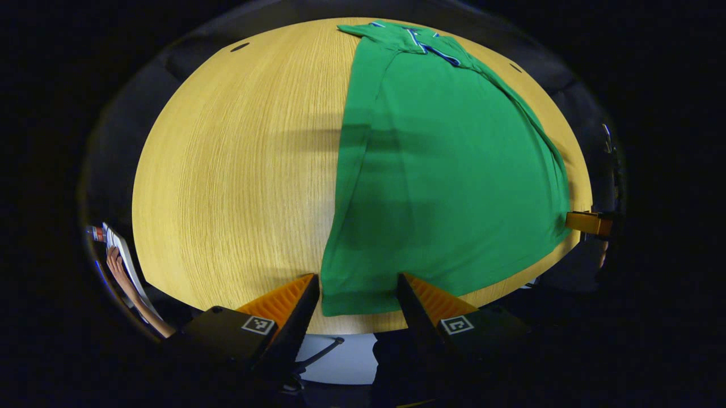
The distance from the green polo shirt at (447, 170) to the wooden table at (239, 170) is 18.1 cm.
In this image, the depth of the wooden table at (239, 170) is roughly 12.9 cm.
Measured from the camera, the green polo shirt at (447, 170) is 13.9 cm away.
The camera is separated from the point at (431, 277) by 13.1 cm.
The z-distance from the camera to the point at (295, 143) is 13.5 cm.
From the look of it, the point at (492, 262) is 13.6 cm from the camera.
